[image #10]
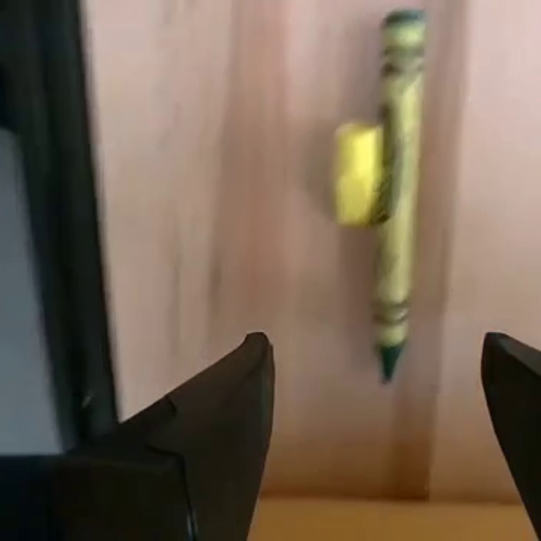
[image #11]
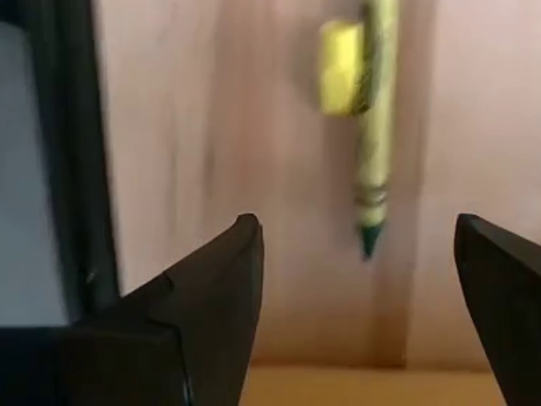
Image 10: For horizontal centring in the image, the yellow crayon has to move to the left.
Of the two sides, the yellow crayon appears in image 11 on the right.
